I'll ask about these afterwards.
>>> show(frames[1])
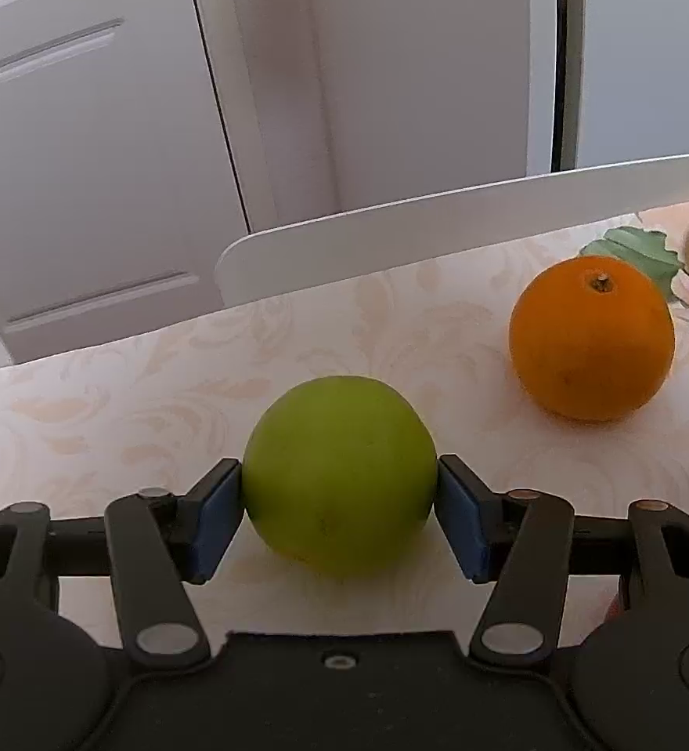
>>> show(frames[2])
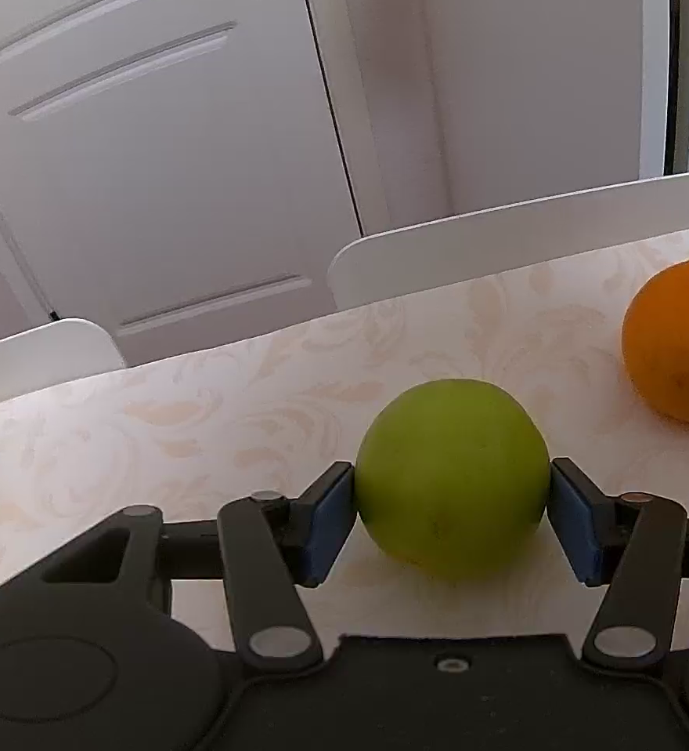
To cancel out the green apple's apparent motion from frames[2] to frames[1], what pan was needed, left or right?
left
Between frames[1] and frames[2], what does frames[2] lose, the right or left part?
right
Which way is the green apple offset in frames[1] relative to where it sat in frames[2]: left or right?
left
